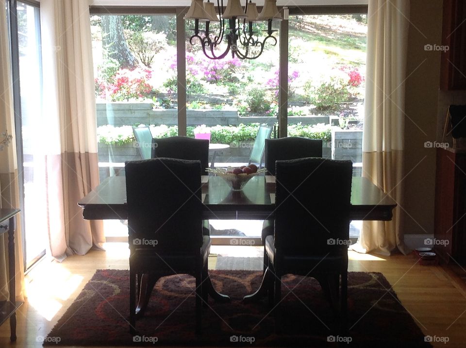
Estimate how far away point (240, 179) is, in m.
3.639
